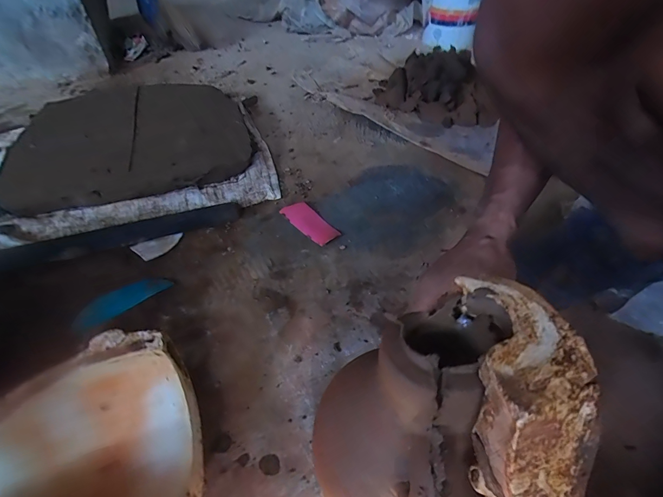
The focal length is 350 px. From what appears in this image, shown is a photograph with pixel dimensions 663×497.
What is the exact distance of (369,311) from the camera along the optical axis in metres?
0.451

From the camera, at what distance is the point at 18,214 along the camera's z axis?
0.570 m

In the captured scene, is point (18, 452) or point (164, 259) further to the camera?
point (164, 259)

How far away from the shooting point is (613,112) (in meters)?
0.213

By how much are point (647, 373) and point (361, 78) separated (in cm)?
85.0

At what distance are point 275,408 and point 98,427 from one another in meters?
0.163

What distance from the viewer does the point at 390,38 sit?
1.211 metres

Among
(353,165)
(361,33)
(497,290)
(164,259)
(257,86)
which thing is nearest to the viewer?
(497,290)

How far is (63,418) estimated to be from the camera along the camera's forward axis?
1.036 ft

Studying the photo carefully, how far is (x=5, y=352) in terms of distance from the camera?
14.76 inches

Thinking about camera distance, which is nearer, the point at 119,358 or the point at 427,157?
the point at 119,358

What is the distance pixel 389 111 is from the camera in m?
0.795

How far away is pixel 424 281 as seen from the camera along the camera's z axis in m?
0.359

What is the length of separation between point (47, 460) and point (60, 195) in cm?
42.5

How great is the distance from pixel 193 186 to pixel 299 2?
3.446ft

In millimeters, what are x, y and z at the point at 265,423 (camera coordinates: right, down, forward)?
(-66, 177, 358)

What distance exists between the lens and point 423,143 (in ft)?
2.393

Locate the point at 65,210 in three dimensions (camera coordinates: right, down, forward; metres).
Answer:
(-0.435, -0.062, 0.579)

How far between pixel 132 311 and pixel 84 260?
4.67 inches

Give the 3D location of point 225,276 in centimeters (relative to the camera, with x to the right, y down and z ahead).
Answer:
(-14.7, 3.9, 48.9)

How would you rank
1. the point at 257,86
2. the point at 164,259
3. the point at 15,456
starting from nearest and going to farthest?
the point at 15,456 → the point at 164,259 → the point at 257,86

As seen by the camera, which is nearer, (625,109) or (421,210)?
(625,109)

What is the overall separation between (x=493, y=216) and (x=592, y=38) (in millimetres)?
202
